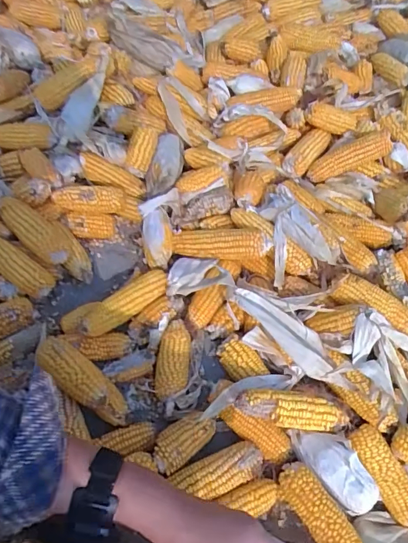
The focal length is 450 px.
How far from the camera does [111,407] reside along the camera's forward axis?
0.612 meters

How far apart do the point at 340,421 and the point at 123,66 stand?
82.4 centimetres

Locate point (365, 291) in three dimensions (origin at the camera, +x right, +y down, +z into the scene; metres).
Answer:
(0.247, 0.031, 0.666)

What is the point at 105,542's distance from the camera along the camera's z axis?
0.374 meters

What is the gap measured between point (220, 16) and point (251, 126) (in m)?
0.499

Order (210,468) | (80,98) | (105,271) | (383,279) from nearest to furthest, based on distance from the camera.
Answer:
(210,468)
(383,279)
(105,271)
(80,98)

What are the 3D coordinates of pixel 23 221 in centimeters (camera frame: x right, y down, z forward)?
(-28.1, -7.7, 72.1)

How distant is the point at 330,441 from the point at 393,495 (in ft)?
0.325

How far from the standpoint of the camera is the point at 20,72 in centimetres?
94.0

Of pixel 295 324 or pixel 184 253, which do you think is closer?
pixel 295 324

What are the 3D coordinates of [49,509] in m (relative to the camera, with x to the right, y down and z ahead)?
(-0.119, 0.184, 0.345)

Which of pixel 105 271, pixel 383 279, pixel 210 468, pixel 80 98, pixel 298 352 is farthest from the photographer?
pixel 80 98

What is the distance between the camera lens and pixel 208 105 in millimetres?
912

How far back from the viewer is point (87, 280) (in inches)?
29.25

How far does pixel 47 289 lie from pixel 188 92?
0.495 m

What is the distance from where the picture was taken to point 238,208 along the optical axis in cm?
75.7

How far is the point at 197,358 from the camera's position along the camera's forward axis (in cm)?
69.0

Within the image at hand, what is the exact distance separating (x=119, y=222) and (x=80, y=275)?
0.429 feet

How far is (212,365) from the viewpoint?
0.682 meters

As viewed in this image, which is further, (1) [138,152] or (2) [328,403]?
(1) [138,152]

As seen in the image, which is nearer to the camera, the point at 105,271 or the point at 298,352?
the point at 298,352

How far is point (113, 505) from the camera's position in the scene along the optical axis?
0.358 metres

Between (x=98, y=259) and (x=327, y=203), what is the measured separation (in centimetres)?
42.4
